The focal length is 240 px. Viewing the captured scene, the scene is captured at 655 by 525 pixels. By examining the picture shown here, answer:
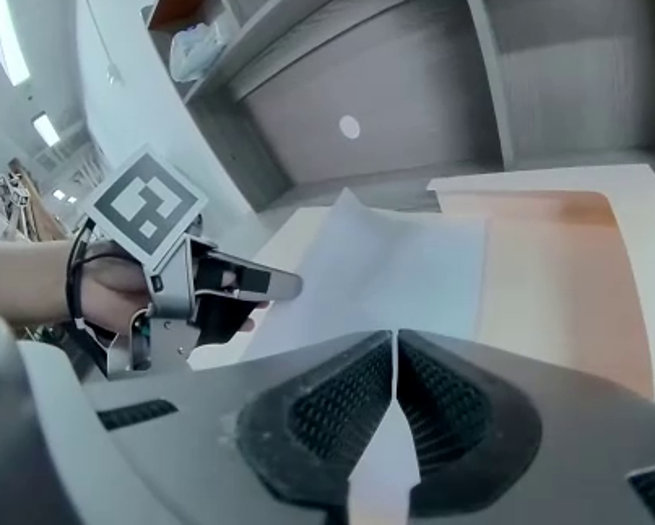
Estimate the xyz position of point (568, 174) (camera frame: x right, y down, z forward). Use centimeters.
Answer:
(22.0, -7.4, 14.6)

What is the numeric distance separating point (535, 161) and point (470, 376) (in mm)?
365

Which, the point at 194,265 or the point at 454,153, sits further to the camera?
the point at 454,153

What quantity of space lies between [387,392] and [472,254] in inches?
7.27

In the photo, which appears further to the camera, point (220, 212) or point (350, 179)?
point (220, 212)

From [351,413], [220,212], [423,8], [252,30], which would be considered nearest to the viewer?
[351,413]

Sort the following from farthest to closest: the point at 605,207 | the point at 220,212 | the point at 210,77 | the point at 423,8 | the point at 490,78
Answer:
the point at 220,212
the point at 210,77
the point at 423,8
the point at 490,78
the point at 605,207

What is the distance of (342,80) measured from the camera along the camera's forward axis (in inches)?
14.77

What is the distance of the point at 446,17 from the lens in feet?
0.653

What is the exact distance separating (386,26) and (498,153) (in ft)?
0.905

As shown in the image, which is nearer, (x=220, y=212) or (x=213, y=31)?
(x=213, y=31)

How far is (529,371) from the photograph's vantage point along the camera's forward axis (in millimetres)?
60

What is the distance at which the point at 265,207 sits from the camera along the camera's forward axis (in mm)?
684

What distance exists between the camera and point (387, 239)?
0.320 metres

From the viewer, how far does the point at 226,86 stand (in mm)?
535

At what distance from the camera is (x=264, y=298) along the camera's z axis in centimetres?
22.8

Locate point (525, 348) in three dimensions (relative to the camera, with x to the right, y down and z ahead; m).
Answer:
(0.142, 0.073, 0.144)

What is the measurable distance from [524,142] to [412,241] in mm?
247

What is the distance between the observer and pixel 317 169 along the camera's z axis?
0.602 m

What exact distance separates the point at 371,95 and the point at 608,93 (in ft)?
1.260

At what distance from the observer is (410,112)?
348 mm

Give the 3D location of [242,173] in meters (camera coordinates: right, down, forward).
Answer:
(-0.231, -0.226, 0.629)

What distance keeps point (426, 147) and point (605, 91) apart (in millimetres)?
304
